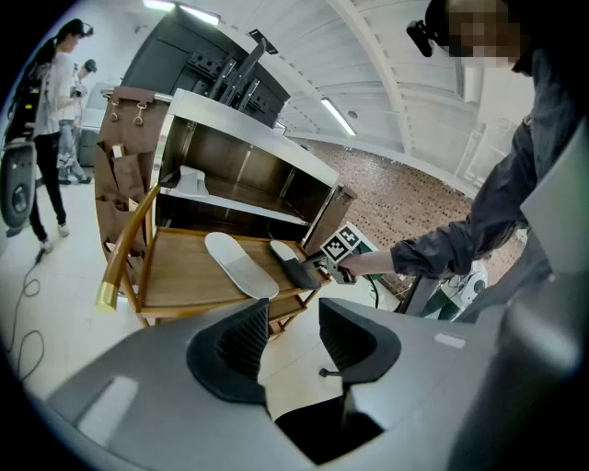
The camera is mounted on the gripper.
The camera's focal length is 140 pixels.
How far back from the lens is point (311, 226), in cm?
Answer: It's about 81.9 centimetres away.
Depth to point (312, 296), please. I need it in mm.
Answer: Looks like 701 millimetres.
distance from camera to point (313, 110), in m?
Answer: I'd estimate 3.161 metres.
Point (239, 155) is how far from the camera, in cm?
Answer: Point (239, 155) sits about 78.0 centimetres away.
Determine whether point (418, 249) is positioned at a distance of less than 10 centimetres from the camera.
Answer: no
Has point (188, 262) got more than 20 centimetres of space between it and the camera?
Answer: yes
